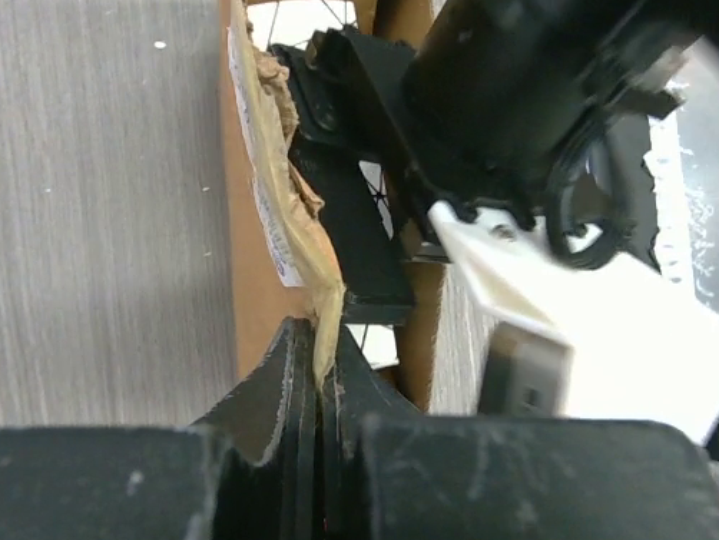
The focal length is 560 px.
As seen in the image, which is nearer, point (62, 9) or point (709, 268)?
point (62, 9)

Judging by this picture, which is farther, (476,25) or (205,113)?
(205,113)

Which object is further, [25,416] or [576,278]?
[25,416]

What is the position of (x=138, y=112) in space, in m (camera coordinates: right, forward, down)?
(-0.116, 0.288, -0.083)

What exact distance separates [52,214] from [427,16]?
20.6 centimetres

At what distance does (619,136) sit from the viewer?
0.360 m

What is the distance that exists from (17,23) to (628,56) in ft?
0.940

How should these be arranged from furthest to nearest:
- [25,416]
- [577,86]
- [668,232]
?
1. [668,232]
2. [25,416]
3. [577,86]

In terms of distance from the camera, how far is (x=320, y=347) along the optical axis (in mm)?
109

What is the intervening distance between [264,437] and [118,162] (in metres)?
0.251

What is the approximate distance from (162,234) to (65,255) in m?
0.049

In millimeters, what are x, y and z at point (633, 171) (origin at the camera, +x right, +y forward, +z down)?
(173, 362, -62)

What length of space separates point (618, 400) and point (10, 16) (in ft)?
1.046

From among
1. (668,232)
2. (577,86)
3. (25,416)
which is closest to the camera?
(577,86)

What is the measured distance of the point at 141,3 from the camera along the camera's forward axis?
29.0 centimetres

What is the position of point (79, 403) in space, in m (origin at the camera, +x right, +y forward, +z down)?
(-0.141, 0.276, 0.067)

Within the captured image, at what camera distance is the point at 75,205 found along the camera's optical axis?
0.279 meters

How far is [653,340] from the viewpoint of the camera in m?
0.124

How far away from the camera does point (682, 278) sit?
36.9 centimetres

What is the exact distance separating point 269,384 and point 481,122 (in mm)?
90

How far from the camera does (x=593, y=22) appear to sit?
0.411 feet

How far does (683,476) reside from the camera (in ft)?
0.110

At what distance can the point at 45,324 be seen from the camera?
273mm
